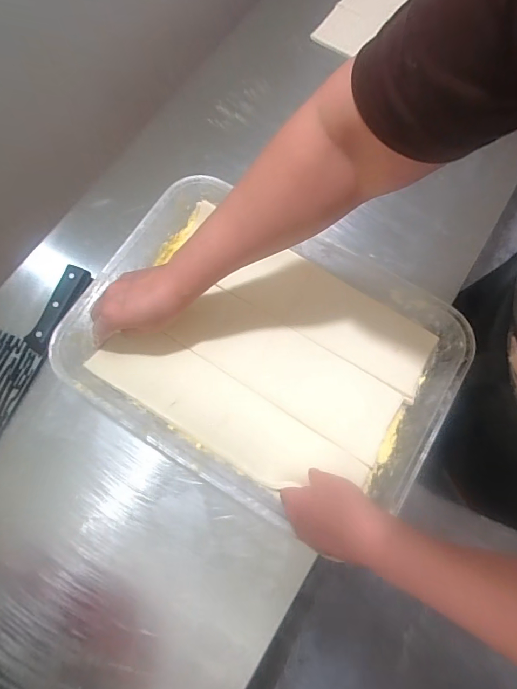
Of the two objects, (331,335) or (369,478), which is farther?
(331,335)

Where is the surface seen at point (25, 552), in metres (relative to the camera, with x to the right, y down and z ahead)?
(-0.247, 0.222, 0.422)

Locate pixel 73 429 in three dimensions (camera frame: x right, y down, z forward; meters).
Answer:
(-0.213, 0.098, 0.457)

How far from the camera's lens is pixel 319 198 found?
299mm

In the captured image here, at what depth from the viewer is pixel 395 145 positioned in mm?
242

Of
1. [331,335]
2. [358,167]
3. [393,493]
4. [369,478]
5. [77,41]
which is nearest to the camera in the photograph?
[358,167]

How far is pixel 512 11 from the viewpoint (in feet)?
0.552

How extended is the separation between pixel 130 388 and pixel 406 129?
352 mm

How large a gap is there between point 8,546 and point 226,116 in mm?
612

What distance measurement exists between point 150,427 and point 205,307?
0.498 ft

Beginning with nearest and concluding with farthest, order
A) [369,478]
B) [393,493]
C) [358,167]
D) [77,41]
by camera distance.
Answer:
[358,167] → [393,493] → [369,478] → [77,41]

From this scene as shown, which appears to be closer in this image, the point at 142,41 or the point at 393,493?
the point at 393,493

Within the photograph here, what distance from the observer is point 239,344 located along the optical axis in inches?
18.12

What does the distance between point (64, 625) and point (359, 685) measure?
2.933 ft

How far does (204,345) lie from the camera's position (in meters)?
0.459

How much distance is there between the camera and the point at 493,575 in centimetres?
25.8

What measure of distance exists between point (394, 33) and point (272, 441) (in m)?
0.353

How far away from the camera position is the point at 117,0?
0.859 m

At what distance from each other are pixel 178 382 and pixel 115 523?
16.5cm

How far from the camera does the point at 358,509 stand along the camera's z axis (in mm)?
322

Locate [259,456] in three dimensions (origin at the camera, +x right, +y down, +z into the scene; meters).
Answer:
(0.001, 0.118, 0.420)

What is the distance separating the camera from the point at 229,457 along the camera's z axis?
41.4 centimetres

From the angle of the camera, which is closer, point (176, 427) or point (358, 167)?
point (358, 167)
